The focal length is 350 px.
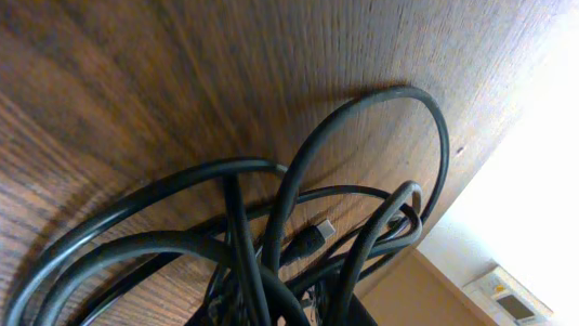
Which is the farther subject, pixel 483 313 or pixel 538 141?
pixel 483 313

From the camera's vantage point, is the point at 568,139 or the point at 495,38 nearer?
the point at 495,38

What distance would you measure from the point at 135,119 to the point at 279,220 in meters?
0.048

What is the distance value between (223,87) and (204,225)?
0.045 metres

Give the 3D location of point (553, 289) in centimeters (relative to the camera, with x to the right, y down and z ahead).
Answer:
(47.4, 22.7, 62.5)

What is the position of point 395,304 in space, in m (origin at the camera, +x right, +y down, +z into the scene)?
(0.268, 0.358, 0.888)

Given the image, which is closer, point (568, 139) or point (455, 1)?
point (455, 1)

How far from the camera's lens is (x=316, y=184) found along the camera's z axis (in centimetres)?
13.5

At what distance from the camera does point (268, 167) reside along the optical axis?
9.5 centimetres

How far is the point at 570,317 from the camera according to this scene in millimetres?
631

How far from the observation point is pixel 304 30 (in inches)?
2.91

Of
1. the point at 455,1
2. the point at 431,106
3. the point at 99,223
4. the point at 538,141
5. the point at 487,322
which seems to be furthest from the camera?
the point at 487,322

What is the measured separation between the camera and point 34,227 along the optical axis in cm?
6.2

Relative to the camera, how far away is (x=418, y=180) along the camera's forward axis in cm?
26.8

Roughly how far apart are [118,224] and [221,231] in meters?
0.032

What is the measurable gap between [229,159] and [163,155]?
0.016 meters

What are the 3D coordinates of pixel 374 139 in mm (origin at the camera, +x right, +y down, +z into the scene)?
(35, -10, 145)

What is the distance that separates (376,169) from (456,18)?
0.259 ft

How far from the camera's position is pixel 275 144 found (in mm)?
96

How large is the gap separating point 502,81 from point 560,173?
0.342 metres

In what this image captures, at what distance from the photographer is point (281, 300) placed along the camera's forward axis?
0.254 ft

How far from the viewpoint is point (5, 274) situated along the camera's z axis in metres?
0.065

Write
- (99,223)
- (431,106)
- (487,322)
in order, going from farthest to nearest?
(487,322), (431,106), (99,223)
